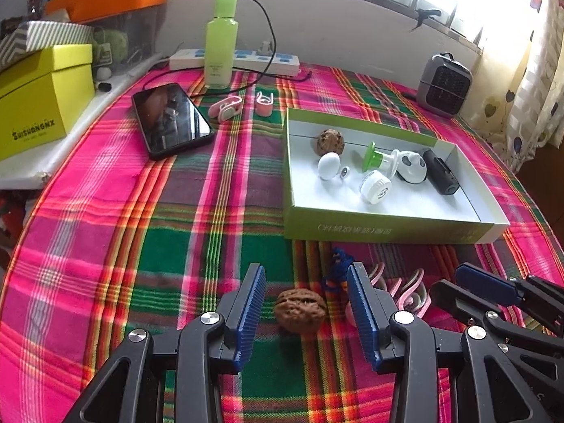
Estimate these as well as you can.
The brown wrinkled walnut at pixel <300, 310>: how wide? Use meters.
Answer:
Maybe 0.030 meters.
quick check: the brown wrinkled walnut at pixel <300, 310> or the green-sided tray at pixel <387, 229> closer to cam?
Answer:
The brown wrinkled walnut is in front.
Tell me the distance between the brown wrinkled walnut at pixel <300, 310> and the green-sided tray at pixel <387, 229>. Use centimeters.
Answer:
Best guess: 9.3 centimeters.
